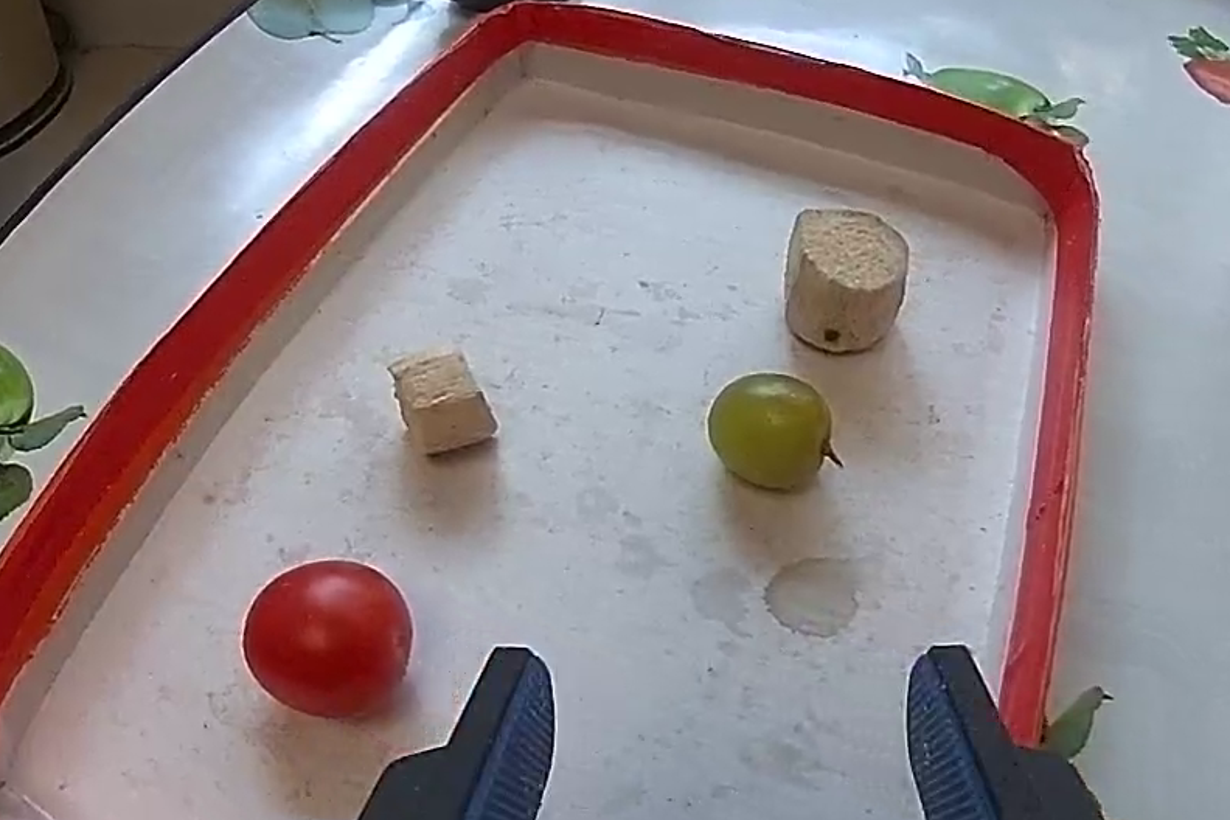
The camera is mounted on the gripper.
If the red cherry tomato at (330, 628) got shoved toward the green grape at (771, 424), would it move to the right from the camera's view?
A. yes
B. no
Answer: A
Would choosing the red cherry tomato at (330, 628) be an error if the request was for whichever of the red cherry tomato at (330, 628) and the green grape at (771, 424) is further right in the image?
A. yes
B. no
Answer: A
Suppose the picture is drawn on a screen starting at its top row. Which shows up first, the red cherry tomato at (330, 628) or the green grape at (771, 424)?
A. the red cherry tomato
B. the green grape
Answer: B
